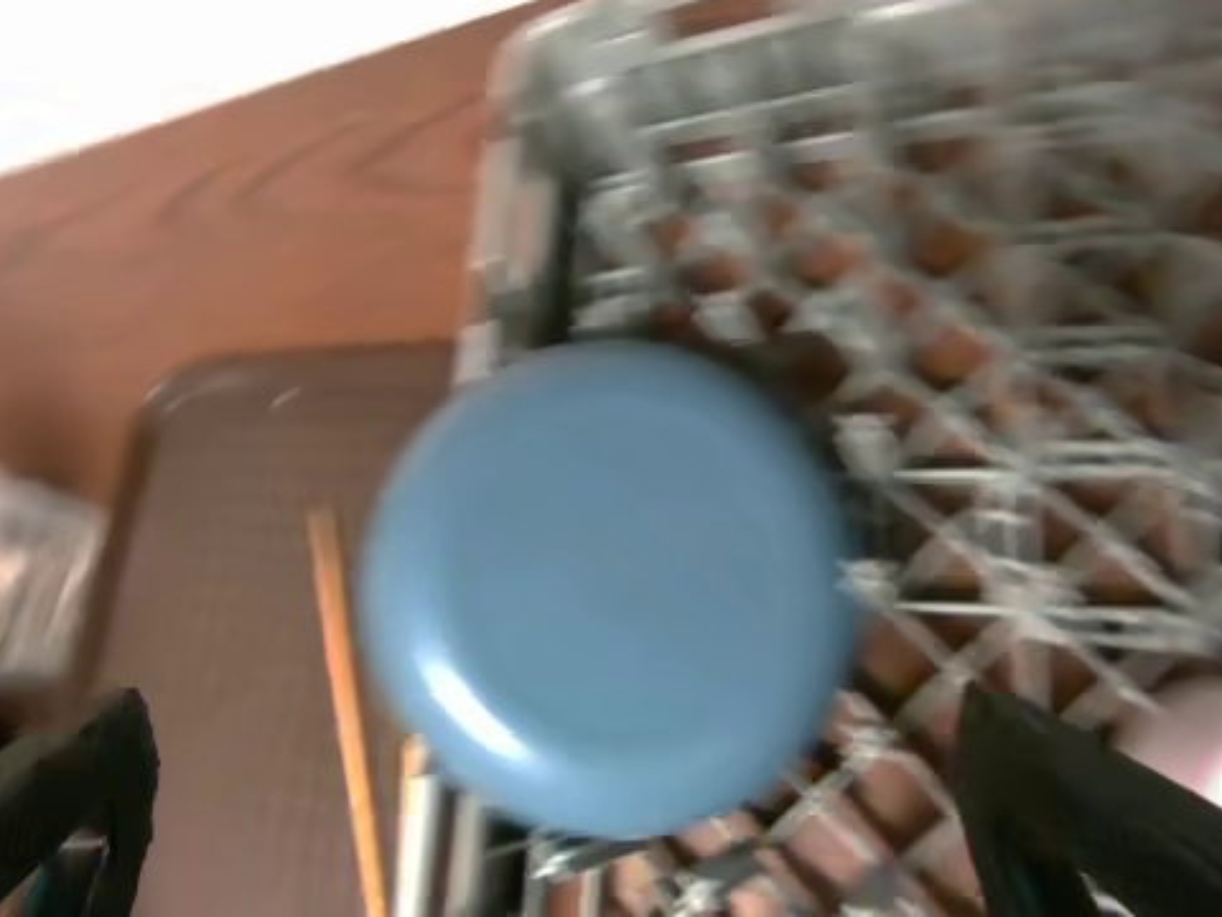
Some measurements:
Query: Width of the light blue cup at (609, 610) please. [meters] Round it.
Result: About 0.18 m
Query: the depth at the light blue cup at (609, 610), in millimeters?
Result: About 287 mm
